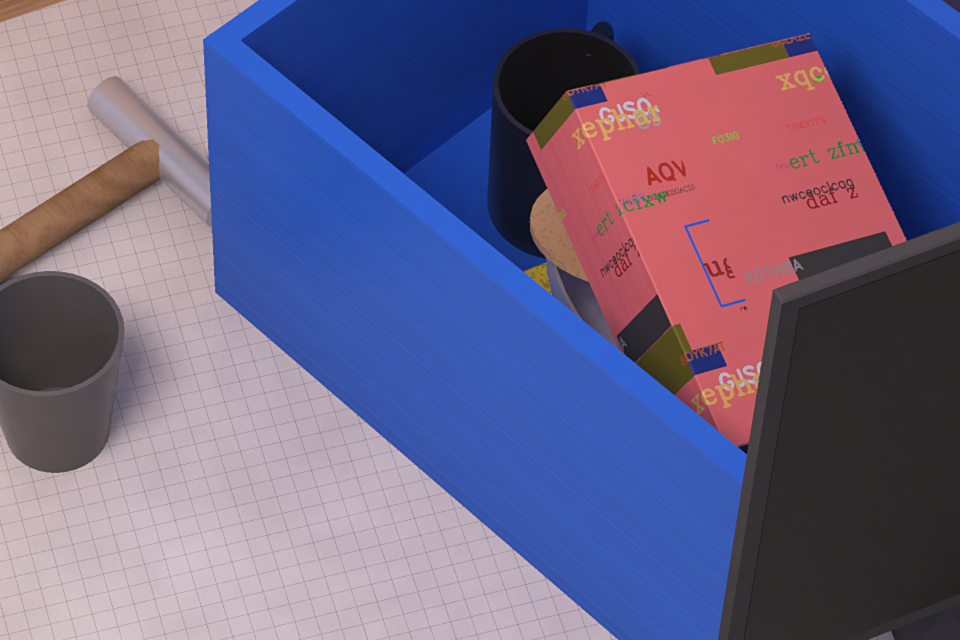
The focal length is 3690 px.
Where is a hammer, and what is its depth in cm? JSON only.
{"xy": [112, 178], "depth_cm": 210.3}
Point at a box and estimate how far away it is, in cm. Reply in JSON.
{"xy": [710, 209], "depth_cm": 188.4}
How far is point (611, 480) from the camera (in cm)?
185.8
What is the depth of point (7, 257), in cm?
207.2
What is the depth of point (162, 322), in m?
2.08
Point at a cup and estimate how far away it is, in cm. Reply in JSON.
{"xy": [54, 354], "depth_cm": 202.3}
